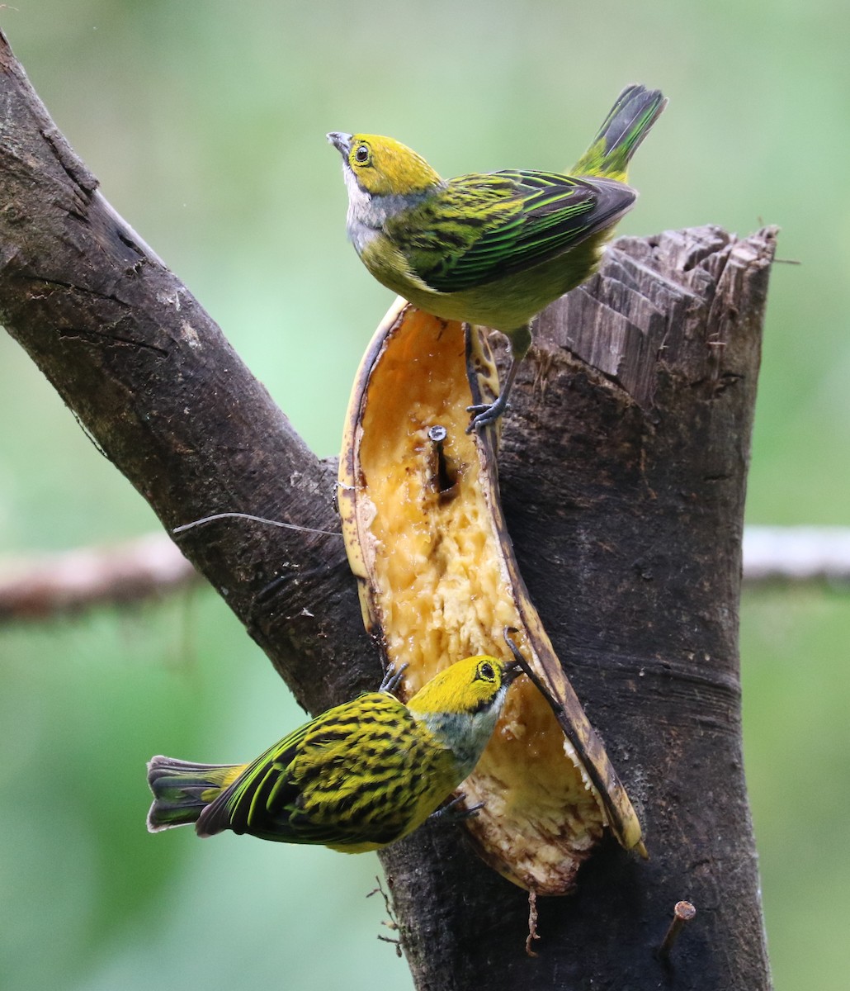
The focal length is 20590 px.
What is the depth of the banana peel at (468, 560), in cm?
626.3
